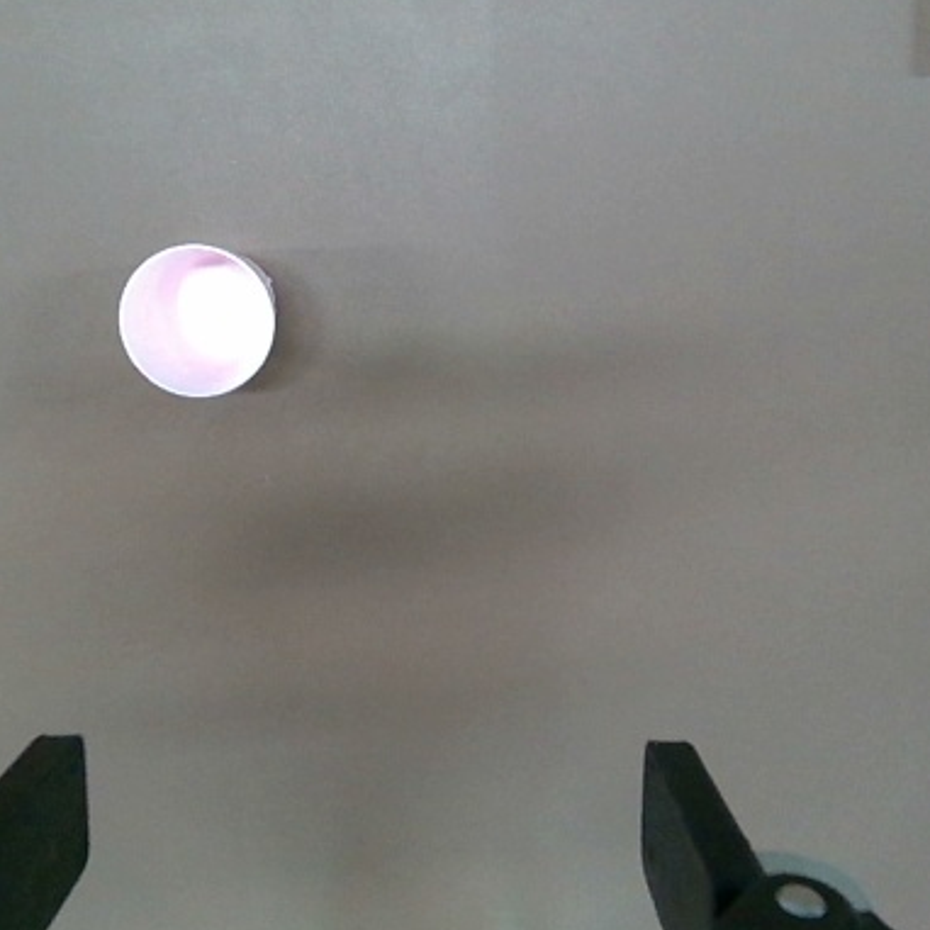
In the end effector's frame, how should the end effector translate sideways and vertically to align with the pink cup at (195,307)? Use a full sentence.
Move the gripper 12.2 cm to the left and 8.4 cm up.

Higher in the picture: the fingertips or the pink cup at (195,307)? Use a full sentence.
The pink cup at (195,307) is higher in the picture.

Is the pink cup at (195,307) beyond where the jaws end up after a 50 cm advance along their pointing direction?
no

